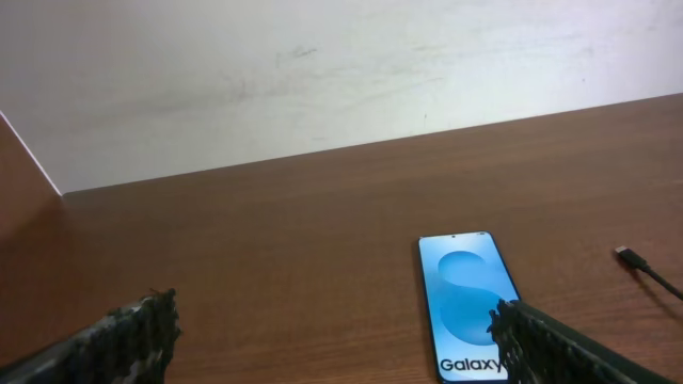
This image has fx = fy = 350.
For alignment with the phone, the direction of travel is right.
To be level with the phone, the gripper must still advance 0.17 m.
